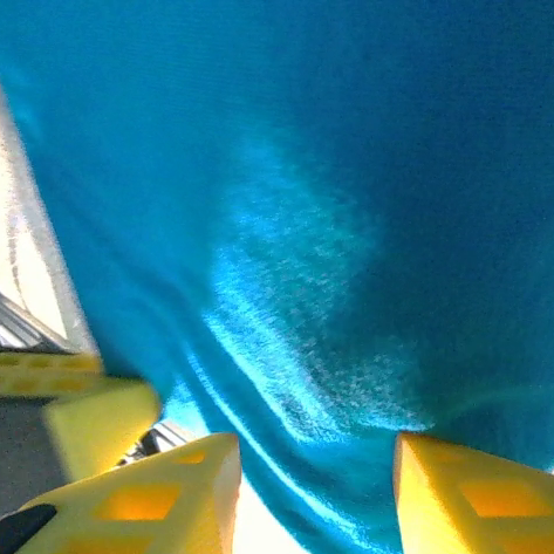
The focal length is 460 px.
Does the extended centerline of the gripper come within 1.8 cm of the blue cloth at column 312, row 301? Nope
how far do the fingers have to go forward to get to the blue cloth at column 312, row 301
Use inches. Roughly 0.4 in ahead of the tips.
